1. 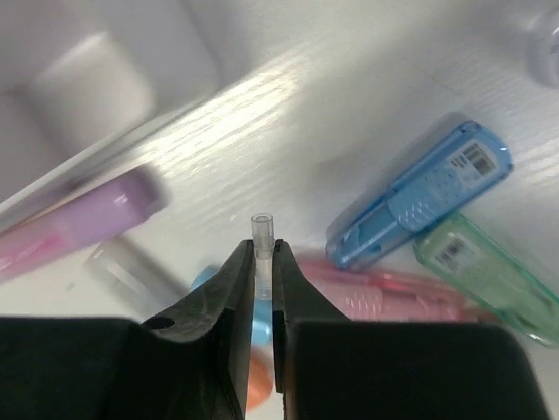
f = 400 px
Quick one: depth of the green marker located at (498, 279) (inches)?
6.5 in
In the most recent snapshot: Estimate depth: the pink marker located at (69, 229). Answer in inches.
7.3 in
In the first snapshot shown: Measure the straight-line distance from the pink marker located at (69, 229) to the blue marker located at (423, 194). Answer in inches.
6.3 in
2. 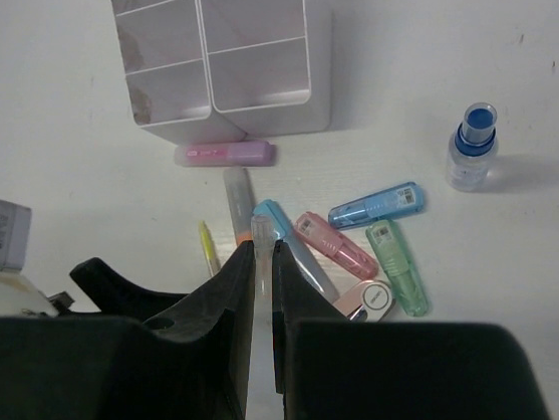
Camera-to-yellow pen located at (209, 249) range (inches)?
16.3 in
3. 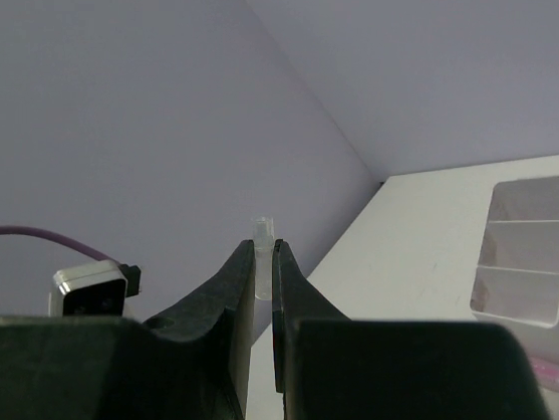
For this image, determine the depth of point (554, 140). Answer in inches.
24.7 in
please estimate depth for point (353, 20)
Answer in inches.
28.1 in
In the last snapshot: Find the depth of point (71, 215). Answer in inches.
27.5 in
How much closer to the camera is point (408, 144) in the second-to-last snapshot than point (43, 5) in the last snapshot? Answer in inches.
12.7 in
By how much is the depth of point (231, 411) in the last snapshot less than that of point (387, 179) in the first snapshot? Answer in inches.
3.8 in
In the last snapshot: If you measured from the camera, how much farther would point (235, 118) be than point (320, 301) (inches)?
30.2 in
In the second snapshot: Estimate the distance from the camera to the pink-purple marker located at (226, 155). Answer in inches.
16.2 in
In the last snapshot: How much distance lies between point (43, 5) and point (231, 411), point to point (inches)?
32.9 in
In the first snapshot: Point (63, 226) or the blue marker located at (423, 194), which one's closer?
The blue marker located at (423, 194)
